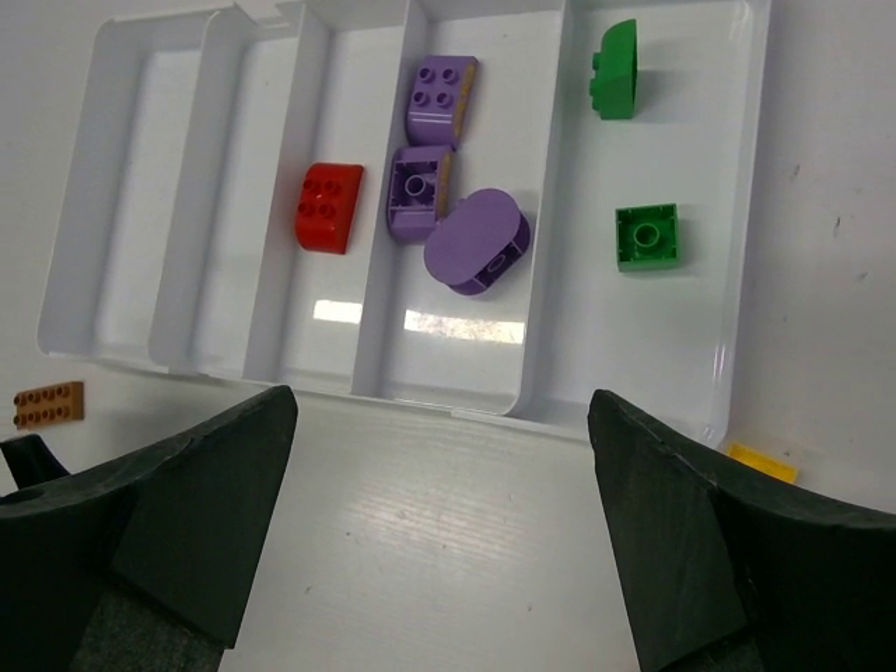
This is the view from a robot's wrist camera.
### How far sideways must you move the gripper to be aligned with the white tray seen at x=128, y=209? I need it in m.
Something like 0.269 meters left.

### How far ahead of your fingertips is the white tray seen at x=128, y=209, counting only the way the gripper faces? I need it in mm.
Close to 281 millimeters.

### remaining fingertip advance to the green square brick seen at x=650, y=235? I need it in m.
Approximately 0.153 meters.

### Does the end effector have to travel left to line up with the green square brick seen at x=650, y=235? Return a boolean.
false

